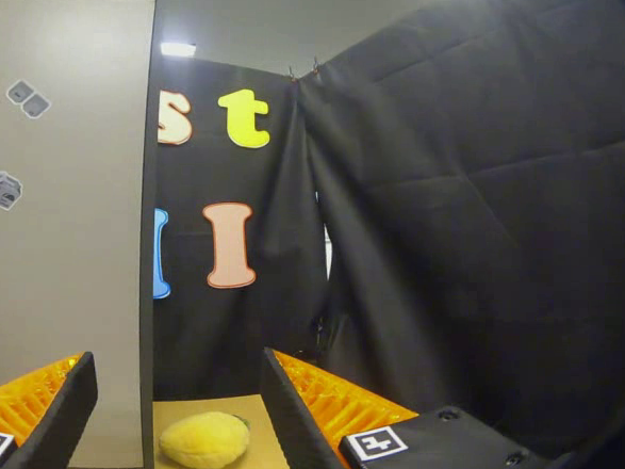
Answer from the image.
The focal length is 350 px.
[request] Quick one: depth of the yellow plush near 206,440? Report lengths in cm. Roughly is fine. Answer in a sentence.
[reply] In camera coordinates, the yellow plush near 206,440 has a depth of 51 cm.
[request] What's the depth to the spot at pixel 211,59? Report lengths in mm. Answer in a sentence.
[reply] The estimated depth of the spot at pixel 211,59 from the camera is 1182 mm.
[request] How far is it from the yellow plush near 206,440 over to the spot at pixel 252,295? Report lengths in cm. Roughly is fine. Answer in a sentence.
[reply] Measured in 3D, the distance from the yellow plush near 206,440 to the spot at pixel 252,295 is 61 cm.
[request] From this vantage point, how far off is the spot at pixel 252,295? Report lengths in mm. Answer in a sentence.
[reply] Seen from the camera, the spot at pixel 252,295 lies at a depth of 1081 mm.
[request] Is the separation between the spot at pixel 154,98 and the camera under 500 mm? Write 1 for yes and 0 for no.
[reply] 1
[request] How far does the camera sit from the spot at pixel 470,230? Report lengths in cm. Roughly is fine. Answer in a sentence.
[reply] The spot at pixel 470,230 lies at roughly 77 cm from the camera.
